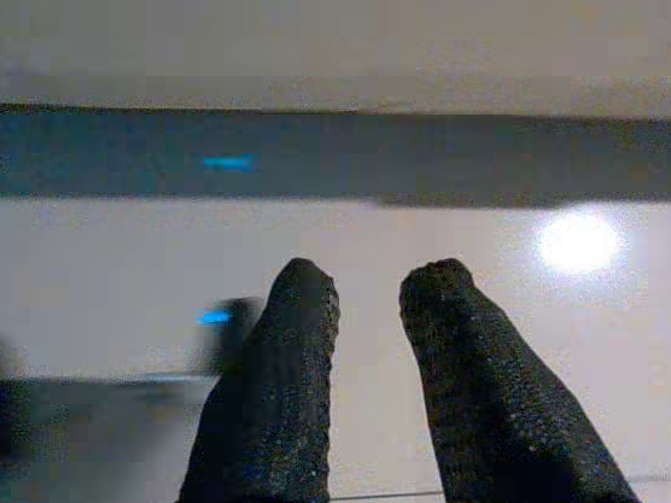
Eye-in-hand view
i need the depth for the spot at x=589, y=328 26.9 inches from the camera.
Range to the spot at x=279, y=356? The spot at x=279, y=356 sits about 2.7 inches away.
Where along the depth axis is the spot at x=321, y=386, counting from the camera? Somewhere near 2.7 inches.
